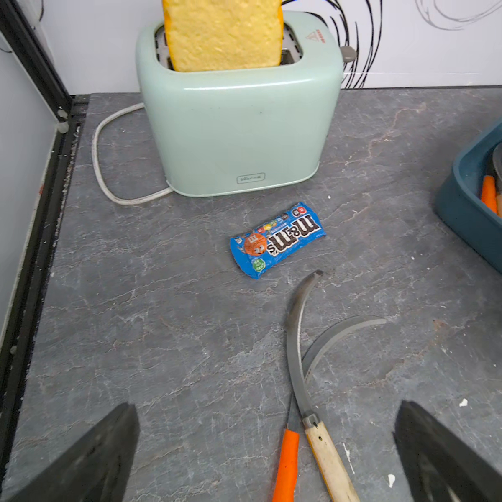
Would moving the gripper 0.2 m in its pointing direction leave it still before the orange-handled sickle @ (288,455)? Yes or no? No
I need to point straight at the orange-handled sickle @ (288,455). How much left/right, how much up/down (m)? Shift 0.023 m right and 0.199 m down.
